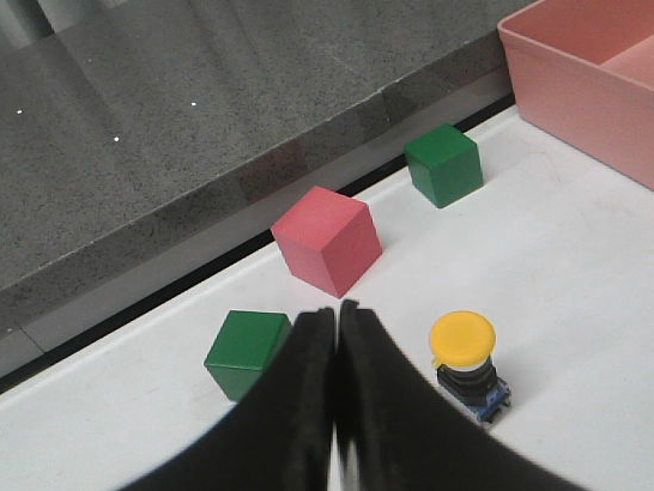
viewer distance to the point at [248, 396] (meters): 0.082
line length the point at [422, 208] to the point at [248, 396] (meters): 0.469
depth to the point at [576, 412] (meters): 0.375
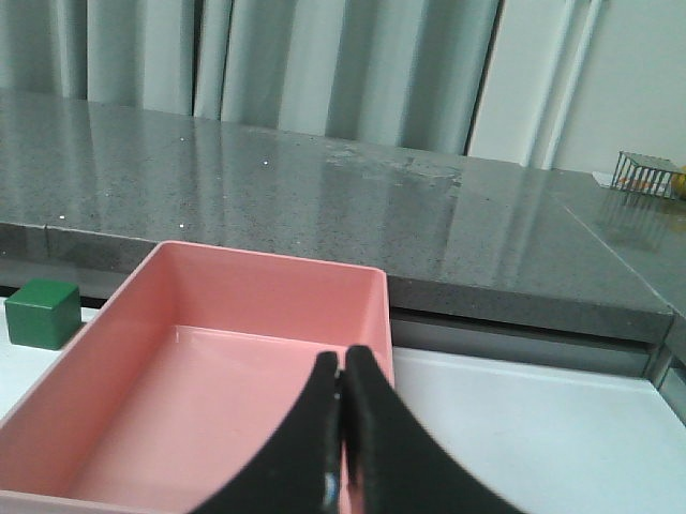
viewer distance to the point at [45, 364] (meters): 0.512
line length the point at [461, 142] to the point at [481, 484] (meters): 1.178
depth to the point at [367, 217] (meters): 0.725
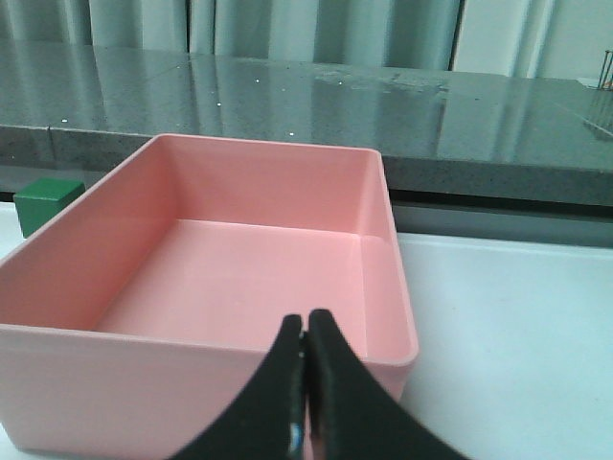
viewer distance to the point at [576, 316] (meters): 0.424
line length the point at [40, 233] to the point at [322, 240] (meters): 0.283
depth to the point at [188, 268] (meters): 0.455
